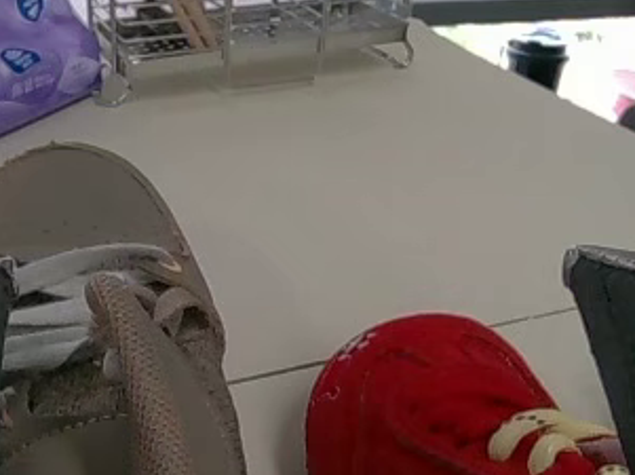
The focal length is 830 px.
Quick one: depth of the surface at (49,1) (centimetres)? 47.9
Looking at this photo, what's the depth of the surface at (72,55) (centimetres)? 48.2
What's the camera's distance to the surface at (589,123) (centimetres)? 52.8
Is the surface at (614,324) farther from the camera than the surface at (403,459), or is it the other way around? surface at (403,459)
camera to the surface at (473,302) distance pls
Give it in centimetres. 32.5
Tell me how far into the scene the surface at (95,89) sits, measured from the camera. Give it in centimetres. 49.0
